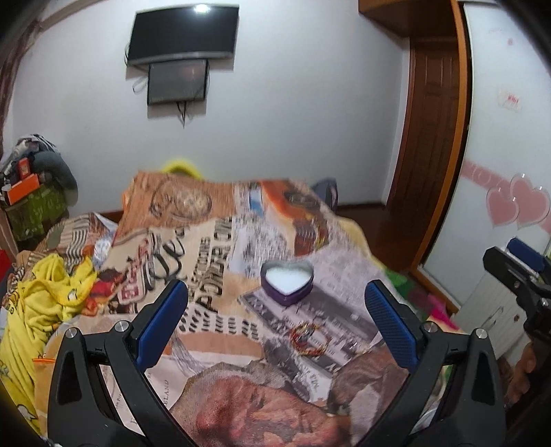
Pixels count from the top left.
how far away is the spot at pixel (x=130, y=156) from the camera in this shot
Use a full sentence.
The distance from the camera to the spot at pixel (x=130, y=156) is 116.2 cm.
I want to know how far the spot at pixel (x=295, y=302) is from the camera. Use a full sentence.
In camera coordinates, the spot at pixel (x=295, y=302) has a depth of 35.1 cm.
By what amount is the spot at pixel (x=273, y=127) deeper than the spot at pixel (x=299, y=218)? Use a full sentence.
Subtracting the depth of the spot at pixel (x=299, y=218) from that of the spot at pixel (x=273, y=127) gives 71.2 cm.
depth of the spot at pixel (x=319, y=258)
Use a full sentence.
The camera is separated from the spot at pixel (x=319, y=258) by 46.6 cm.
What's the range from the camera to the spot at pixel (x=429, y=206)? Tell me briefly.
The depth of the spot at pixel (x=429, y=206) is 158.0 cm.
